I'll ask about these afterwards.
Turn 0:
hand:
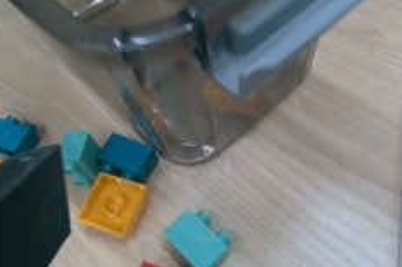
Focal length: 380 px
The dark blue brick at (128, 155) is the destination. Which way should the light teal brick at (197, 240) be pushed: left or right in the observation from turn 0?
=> left
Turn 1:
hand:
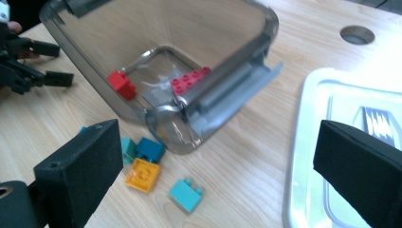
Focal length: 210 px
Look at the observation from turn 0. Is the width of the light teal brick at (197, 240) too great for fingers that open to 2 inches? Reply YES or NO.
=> NO
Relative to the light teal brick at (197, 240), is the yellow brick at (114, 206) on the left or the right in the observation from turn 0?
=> left
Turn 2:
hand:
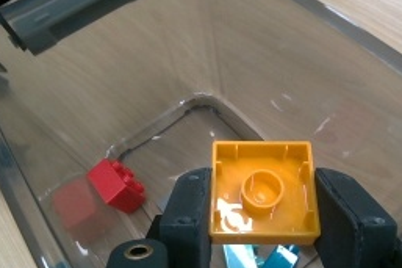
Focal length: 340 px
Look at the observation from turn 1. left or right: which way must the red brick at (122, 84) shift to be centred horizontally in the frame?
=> right
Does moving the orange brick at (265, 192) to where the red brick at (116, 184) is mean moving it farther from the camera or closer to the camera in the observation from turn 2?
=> farther
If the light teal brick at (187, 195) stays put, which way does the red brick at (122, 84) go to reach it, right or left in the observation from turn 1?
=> right
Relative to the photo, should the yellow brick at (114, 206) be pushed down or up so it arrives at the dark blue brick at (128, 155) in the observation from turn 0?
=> up
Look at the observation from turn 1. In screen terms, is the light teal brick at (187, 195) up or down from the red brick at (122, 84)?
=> down
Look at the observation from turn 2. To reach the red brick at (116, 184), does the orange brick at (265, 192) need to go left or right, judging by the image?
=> left
